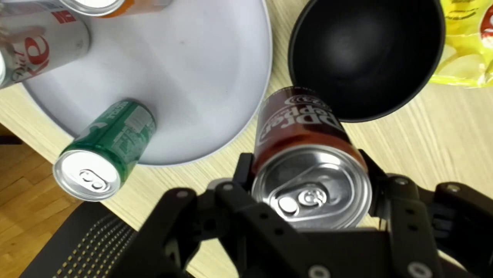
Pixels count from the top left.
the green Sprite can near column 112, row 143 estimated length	11.1 cm
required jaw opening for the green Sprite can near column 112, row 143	5.5 cm
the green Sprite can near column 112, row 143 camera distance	24.3 cm
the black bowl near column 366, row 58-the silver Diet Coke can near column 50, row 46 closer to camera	the silver Diet Coke can
